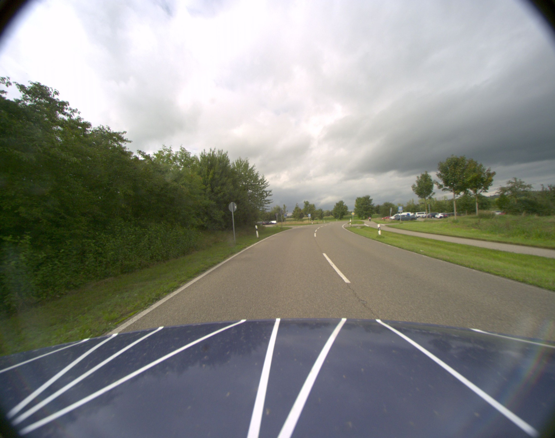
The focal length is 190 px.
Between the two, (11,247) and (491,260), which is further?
(491,260)

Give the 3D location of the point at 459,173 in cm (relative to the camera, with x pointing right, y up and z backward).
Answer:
(1785, 466, -1926)

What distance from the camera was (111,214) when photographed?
28.0ft

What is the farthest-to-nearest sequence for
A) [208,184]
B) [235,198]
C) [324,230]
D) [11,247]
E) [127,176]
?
[324,230]
[235,198]
[208,184]
[127,176]
[11,247]

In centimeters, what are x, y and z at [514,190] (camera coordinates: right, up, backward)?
(3146, 409, -2596)

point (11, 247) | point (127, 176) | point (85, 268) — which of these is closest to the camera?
point (11, 247)

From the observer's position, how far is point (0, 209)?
160 inches

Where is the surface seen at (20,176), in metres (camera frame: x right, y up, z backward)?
(-6.39, 1.09, -4.81)

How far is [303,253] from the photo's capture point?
9263mm

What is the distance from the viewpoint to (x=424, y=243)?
467 inches

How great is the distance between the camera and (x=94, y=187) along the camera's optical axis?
7.13 metres

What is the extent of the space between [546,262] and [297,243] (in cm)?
1001

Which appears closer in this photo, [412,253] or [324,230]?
[412,253]

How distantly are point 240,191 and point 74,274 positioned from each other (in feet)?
52.6

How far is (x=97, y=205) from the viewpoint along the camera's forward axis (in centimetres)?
686

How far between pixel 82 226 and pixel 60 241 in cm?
64

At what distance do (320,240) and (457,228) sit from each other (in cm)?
1376

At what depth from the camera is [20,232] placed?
4401 millimetres

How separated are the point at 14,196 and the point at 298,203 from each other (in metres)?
55.6

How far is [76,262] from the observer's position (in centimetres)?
536

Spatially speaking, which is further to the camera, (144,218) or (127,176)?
(144,218)

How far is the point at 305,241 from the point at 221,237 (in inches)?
257

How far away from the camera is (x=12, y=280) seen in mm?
3720
